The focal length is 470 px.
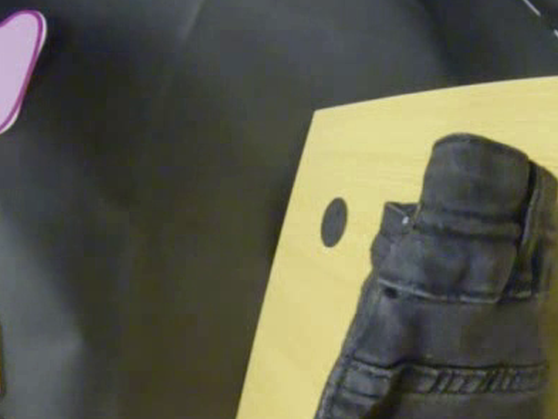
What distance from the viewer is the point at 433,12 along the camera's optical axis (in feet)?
1.94

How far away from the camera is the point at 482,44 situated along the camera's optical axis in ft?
2.07

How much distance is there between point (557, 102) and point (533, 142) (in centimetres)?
3.4

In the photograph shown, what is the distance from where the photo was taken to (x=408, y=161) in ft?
1.27

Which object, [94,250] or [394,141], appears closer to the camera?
[394,141]

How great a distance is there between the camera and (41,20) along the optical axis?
0.46m

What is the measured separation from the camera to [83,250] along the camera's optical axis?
1.638 ft

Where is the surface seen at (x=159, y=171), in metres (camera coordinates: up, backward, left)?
(0.054, -0.541, 0.145)

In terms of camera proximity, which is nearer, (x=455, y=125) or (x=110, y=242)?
(x=455, y=125)

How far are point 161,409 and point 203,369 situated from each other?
3.56 inches

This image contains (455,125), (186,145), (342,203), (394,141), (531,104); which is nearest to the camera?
(531,104)

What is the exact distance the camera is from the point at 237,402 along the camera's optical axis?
61.0 cm

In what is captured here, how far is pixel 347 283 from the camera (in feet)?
1.42

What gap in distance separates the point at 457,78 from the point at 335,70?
0.19m

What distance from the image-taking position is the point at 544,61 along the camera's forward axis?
67.9cm

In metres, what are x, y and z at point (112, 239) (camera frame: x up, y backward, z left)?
(-0.036, -0.515, 0.197)

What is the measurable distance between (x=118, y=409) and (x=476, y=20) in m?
0.83

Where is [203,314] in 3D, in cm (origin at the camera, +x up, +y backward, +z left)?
(-15.2, -57.5, 10.0)

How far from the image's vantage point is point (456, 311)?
0.447 feet

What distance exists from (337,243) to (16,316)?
1.301 feet

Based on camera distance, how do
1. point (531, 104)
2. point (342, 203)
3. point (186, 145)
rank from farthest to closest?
1. point (186, 145)
2. point (342, 203)
3. point (531, 104)

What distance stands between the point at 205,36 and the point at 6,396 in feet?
1.94

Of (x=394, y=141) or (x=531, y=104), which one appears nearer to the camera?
(x=531, y=104)
